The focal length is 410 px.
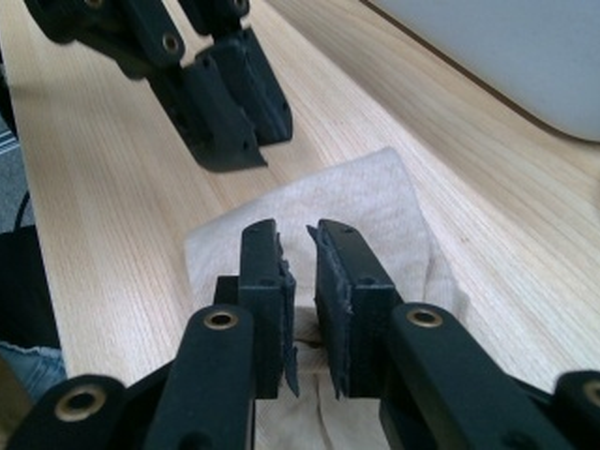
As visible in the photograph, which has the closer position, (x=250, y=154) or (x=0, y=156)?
(x=250, y=154)

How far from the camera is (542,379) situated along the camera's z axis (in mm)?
138

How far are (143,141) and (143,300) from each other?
0.09 meters

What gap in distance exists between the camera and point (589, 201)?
0.17 metres

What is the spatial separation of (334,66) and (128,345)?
176 mm

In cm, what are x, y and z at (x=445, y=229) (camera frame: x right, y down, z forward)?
(5.8, 0.2, 16.9)

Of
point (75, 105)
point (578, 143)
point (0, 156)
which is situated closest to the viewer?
point (578, 143)

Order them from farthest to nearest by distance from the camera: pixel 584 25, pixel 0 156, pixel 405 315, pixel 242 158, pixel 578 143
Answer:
pixel 0 156 → pixel 578 143 → pixel 584 25 → pixel 242 158 → pixel 405 315

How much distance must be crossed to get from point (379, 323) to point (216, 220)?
0.12 metres

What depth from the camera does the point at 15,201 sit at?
0.95m

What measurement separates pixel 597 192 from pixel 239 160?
0.14 m

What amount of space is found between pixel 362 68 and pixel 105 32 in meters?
0.15

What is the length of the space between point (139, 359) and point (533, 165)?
0.18 meters

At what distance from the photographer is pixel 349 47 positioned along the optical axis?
0.23 meters

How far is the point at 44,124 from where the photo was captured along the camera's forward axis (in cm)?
22.2

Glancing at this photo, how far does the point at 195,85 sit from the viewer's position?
0.12 meters

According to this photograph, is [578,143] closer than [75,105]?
Yes

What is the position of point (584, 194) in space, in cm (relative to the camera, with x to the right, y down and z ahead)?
(11.3, -1.2, 17.3)

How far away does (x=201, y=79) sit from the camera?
11.4 centimetres

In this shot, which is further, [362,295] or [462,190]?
[462,190]

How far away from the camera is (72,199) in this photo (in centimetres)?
19.1

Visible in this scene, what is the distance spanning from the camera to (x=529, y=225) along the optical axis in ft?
0.55

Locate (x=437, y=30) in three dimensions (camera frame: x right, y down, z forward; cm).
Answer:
(6.9, -9.8, 21.1)
